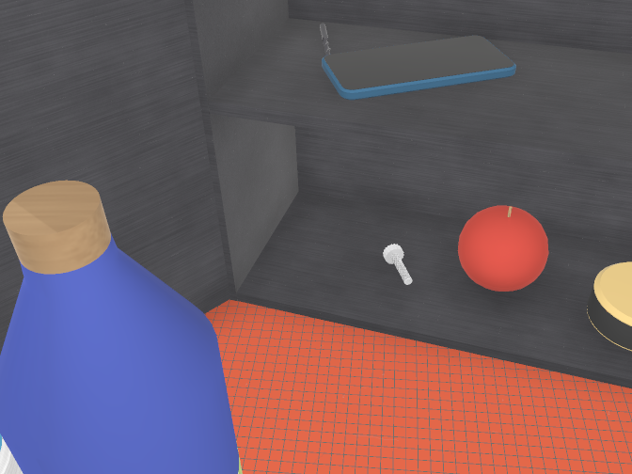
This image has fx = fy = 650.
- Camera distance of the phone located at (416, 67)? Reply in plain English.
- It's about 504 millimeters away.
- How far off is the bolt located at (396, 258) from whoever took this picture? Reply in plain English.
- The camera is 624 millimeters from the bolt located at (396, 258).
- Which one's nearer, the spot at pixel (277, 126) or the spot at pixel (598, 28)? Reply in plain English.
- The spot at pixel (598, 28) is the nearer one.
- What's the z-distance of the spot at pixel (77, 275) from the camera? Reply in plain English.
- Maybe 214 millimeters.
